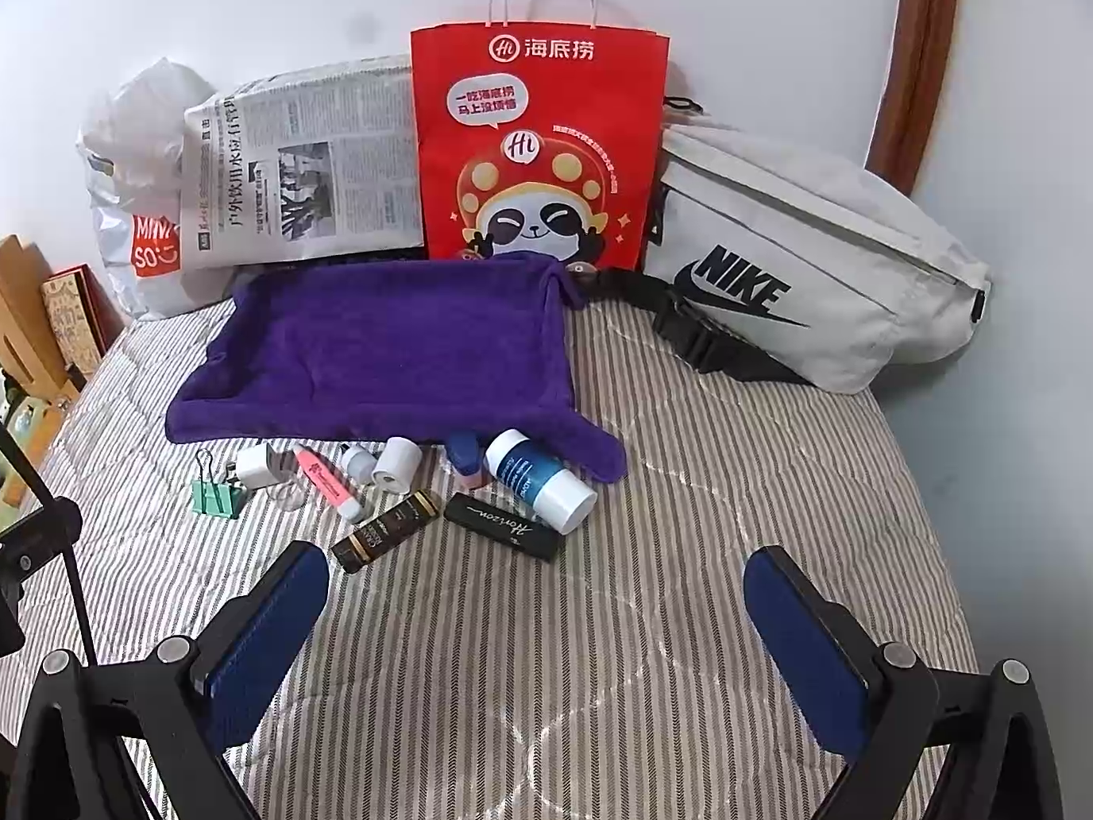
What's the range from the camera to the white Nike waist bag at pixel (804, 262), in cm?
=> 36.5
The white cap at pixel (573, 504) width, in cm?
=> 3.4
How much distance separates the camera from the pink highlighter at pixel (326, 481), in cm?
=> 32.9
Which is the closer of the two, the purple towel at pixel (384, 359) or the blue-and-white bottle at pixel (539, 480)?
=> blue-and-white bottle
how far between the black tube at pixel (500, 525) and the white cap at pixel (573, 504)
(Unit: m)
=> 0.052
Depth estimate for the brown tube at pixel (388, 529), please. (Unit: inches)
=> 12.2
